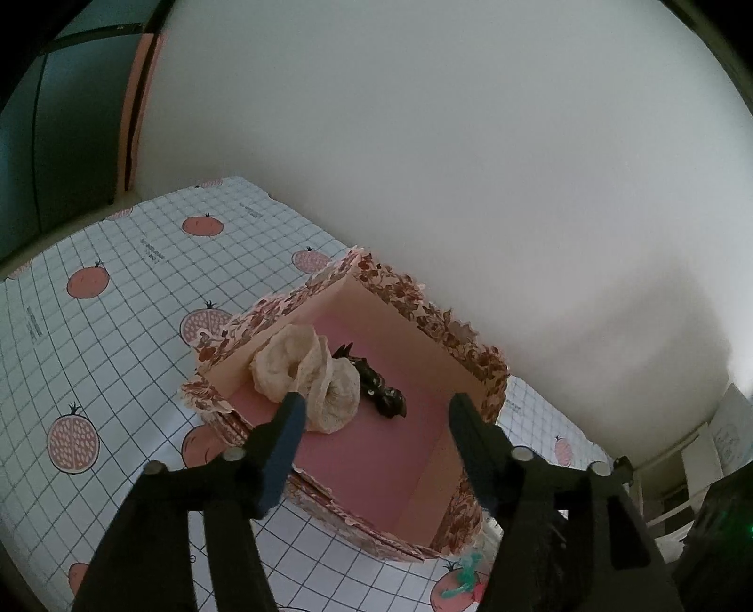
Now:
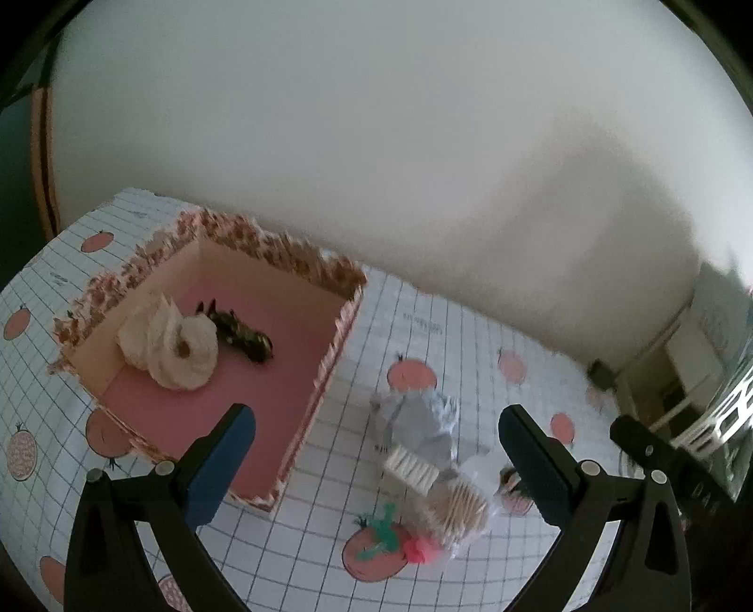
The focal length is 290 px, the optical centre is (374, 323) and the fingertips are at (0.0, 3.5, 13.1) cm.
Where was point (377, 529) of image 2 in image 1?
[462, 574]
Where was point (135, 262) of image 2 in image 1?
[300, 291]
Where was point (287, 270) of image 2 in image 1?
[435, 339]
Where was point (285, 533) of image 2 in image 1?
[391, 573]
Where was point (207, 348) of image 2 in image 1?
[352, 397]
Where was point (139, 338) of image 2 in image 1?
[276, 367]
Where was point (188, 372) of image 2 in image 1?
[325, 414]
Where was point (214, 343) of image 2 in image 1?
[358, 393]
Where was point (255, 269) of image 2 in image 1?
[398, 325]
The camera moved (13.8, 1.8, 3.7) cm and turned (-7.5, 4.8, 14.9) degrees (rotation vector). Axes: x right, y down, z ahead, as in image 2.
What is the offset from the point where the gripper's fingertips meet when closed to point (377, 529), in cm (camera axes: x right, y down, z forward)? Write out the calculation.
Match in image 1: (462, 574)
Lens distortion: too large to triangulate
Depth by eye ~ 23.2 cm
Right of the camera ~ 0.3 cm
Down from the camera ~ 20.1 cm
Offset = (right, down, depth) - fingertips = (0.3, 20.1, 23.2) - (0.0, 3.5, 13.1) = (0.3, 16.6, 10.1) cm
If I closed now, would that point be between the fingertips? no
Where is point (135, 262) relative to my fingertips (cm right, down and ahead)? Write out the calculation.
Match in image 1: (300, 291)
Lens distortion: too large to triangulate
Depth by eye ~ 20.8 cm
Right of the camera ~ -23.4 cm
Down from the camera ~ -6.0 cm
Offset = (right, down, depth) - fingertips = (-23.4, -6.0, 20.8) - (0.0, 3.5, 13.1) = (-23.4, -9.5, 7.7) cm
If I closed now, would that point be between the fingertips? no
